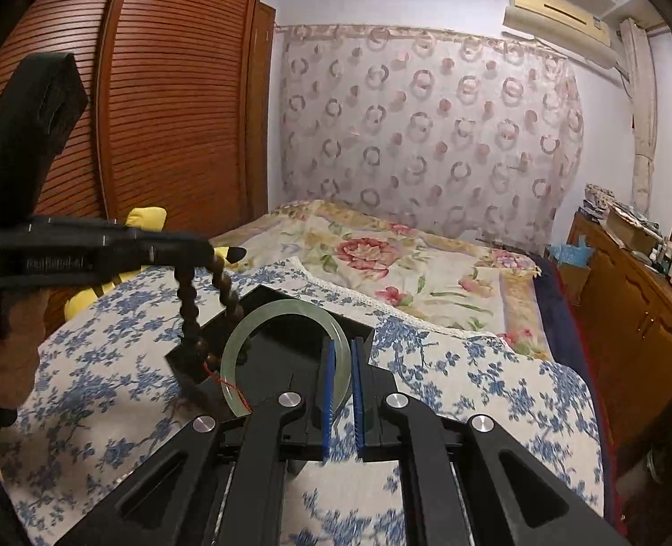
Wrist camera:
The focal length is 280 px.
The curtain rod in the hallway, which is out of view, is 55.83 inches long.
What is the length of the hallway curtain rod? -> The hallway curtain rod is 55.83 inches long.
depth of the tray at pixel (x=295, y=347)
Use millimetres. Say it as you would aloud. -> two hundred sixty-six millimetres
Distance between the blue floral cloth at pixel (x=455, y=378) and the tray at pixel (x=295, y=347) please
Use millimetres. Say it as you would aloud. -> one hundred sixty-seven millimetres
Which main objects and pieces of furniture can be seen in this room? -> Bed, black box, pale green ring, beaded bracelet, curtain, wooden cabinets, air conditioner
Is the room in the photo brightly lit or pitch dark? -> Fairly brightly lit
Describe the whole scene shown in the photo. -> A bedroom is seen from behind a dark gripper, with a bed covered in floral fabrics. A black open box, a pale green ring and a string of dark beads are in front of the gripper. Wooden furniture stands on both sides, and a patterned curtain hangs at the back beneath a wall-mounted air conditioner.
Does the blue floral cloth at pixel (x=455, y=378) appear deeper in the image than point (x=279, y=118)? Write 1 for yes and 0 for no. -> 0
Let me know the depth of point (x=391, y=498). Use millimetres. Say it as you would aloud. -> one hundred forty-seven millimetres
